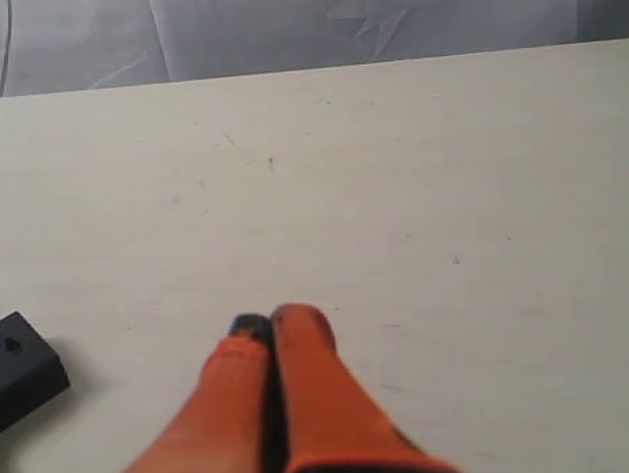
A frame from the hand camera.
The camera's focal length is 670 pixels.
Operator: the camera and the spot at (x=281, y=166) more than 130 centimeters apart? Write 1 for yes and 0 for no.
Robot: 0
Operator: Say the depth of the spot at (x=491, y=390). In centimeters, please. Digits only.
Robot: 34.6
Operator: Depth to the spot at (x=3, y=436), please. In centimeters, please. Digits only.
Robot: 34.7
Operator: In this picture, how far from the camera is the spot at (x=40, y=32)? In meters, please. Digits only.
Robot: 0.807
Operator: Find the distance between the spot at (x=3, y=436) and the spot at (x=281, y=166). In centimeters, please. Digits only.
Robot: 28.1
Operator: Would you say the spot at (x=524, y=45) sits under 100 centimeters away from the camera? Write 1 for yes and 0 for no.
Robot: 1
